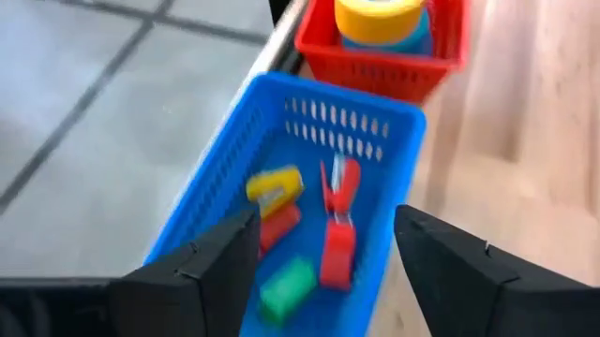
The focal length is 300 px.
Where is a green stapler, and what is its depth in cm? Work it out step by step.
Position in the image: (288, 287)
Endpoints: (262, 315), (310, 260)
Span in the image = √((310 − 262)² + (315 − 260)²) = 73 px
Physical span ≈ 4.1 cm
Distance from the camera = focal length × physical span / span in the image = 300 × 4.1 / 73 = 16.8 cm
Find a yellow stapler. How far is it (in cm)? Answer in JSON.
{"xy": [275, 187], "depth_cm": 19.6}
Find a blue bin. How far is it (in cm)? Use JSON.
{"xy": [394, 111], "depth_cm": 17.4}
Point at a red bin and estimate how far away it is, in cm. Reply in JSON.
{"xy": [376, 69], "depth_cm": 20.7}
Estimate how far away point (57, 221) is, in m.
1.176
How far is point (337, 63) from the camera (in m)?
0.208
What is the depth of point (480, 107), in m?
0.227
